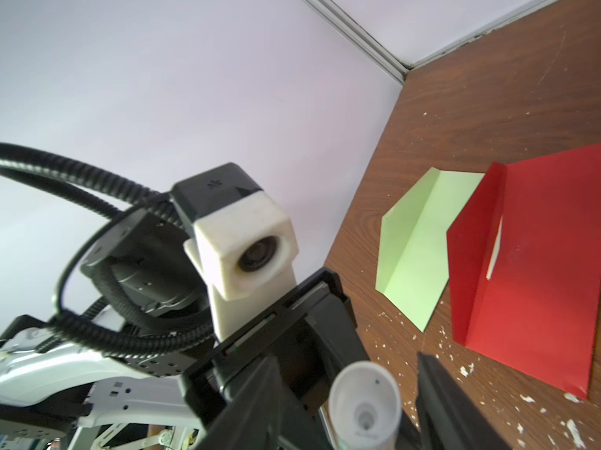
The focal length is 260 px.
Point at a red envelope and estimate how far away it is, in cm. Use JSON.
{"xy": [525, 314], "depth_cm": 28.2}
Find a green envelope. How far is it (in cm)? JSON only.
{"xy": [412, 258], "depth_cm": 46.5}
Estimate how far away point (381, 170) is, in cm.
67.3
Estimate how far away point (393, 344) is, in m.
0.423
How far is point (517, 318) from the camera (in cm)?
28.7
